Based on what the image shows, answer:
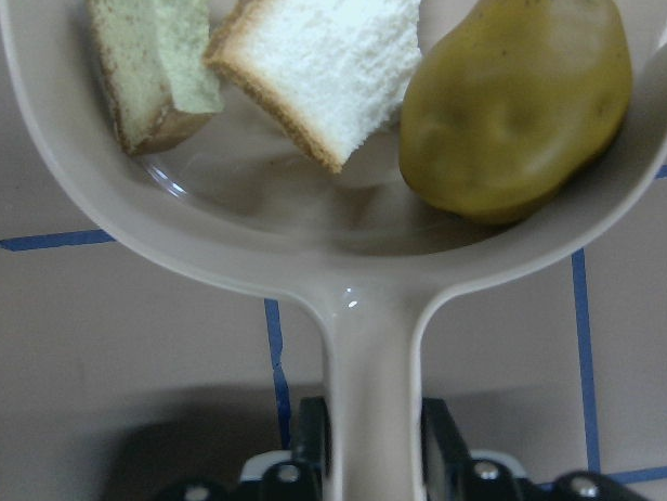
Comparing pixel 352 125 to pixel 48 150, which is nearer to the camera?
pixel 48 150

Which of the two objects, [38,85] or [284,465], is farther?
[38,85]

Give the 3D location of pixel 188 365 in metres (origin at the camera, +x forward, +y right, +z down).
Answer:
(0.386, -0.111, 0.088)

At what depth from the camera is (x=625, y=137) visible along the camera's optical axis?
0.515 feet

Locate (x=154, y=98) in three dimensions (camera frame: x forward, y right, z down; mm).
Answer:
(173, -61, -52)

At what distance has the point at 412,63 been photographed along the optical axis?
18.8cm

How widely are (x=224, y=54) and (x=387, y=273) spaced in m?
0.088

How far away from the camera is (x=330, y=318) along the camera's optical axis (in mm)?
146

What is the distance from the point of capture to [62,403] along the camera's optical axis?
0.385 metres

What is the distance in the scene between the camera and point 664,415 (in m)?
0.397

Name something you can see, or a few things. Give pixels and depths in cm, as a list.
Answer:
- slices (324, 54): 17.4 cm

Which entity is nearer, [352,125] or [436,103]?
[436,103]

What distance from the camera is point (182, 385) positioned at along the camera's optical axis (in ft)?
1.269

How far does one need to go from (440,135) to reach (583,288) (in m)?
0.288

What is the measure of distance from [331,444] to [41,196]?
33.5cm

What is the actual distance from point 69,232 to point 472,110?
13.08 inches

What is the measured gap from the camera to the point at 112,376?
0.385 m

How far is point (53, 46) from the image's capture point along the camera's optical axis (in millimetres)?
162
